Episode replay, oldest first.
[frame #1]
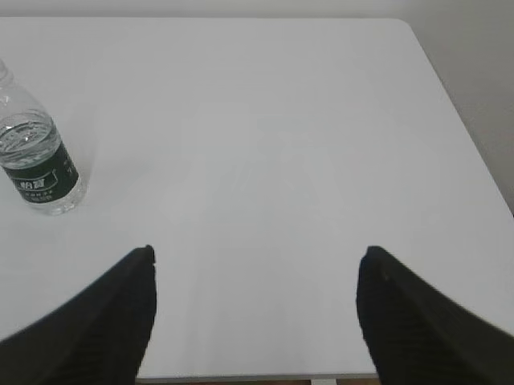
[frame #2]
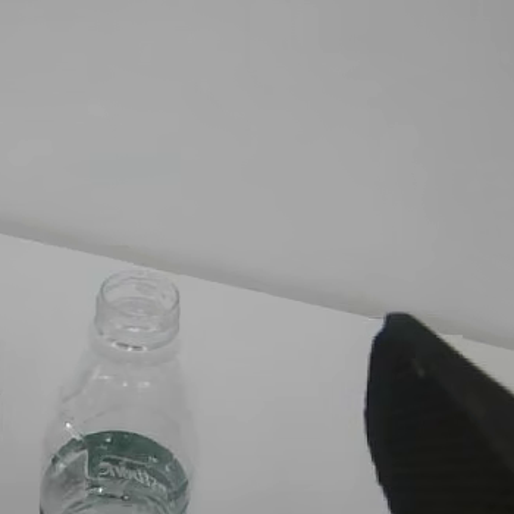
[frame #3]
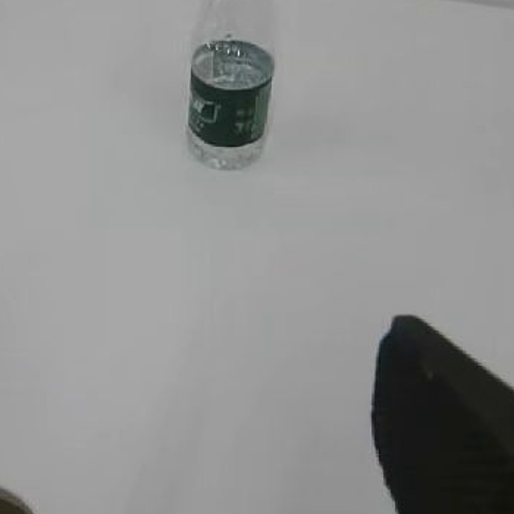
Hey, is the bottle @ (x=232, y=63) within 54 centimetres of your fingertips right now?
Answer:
yes
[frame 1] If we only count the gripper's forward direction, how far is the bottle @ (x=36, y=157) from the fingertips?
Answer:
24.6 centimetres
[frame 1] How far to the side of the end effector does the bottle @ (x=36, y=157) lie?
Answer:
left 19.6 centimetres
